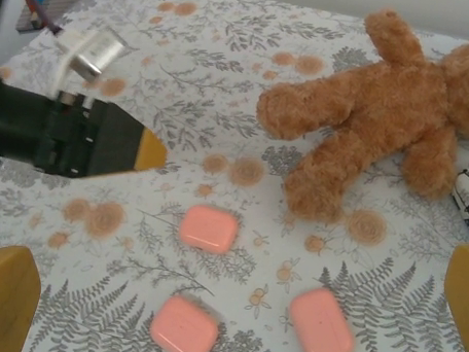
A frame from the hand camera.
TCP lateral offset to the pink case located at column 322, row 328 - Right 7.0 cm
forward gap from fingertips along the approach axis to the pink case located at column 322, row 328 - 16.2 cm
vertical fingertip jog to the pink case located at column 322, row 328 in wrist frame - Down 24.2 cm
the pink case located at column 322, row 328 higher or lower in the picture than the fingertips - Lower
